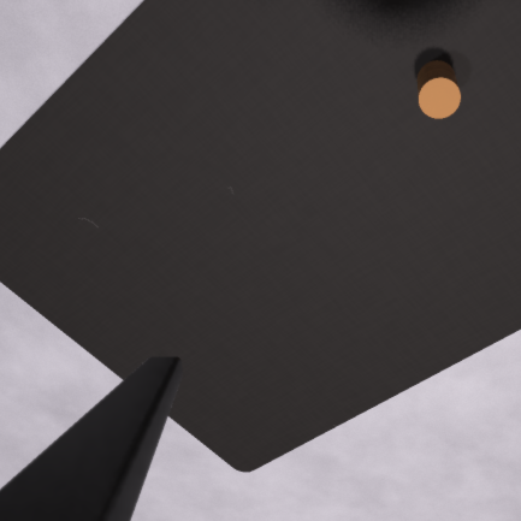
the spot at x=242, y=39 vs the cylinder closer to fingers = The cylinder.
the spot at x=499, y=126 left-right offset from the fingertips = Right 46 millimeters.
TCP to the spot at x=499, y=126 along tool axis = 188 millimeters.
